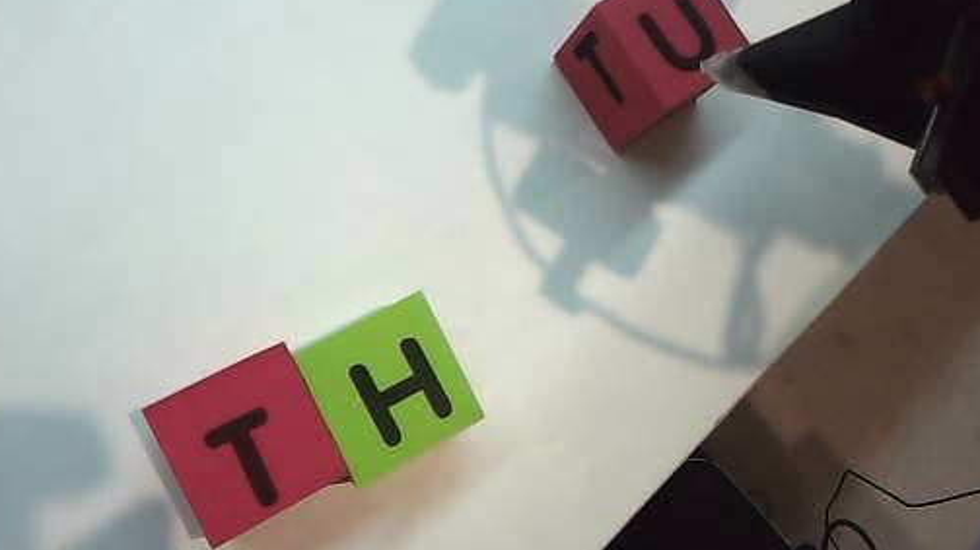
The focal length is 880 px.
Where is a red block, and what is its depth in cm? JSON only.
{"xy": [632, 55], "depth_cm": 35.0}
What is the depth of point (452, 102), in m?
0.387
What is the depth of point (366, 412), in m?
0.304
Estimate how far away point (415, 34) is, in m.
0.389
